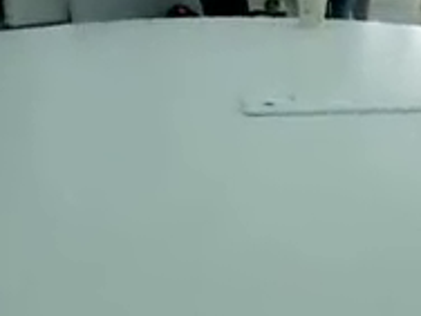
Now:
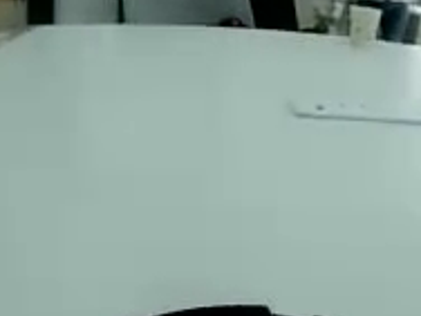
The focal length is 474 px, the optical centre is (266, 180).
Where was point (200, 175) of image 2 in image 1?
[158, 189]
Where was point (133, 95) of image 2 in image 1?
[85, 103]
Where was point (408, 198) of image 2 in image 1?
[366, 194]
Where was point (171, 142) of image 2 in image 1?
[126, 153]
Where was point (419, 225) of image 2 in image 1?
[379, 223]
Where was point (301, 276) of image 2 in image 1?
[264, 291]
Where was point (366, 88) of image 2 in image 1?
[318, 73]
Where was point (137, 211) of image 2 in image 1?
[99, 235]
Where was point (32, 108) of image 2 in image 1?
out of view
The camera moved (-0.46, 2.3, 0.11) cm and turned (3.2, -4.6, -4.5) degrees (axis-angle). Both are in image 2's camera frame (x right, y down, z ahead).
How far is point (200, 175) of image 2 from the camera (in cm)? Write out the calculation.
In image 1: (158, 189)
Lens distortion: small
Without the rotation = (158, 189) rotated by (-3.2, 4.6, 4.5) degrees = (196, 208)
Parallax in y = 208 − 175 = 33 px
Pixels from centre = 208 − 180 = 28 px
Depth = (focal length × move down − pixels from centre × move ahead) ÷ parallax = (474 × 2.3 − 28 × 0.11) ÷ 33 = (1090.2 − 3.08) ÷ 33 = 1087.12 ÷ 33 = 32.9 cm
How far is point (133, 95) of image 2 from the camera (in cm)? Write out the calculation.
In image 1: (85, 103)
Lens distortion: too large to triangulate
Depth ≈ 50.4 cm
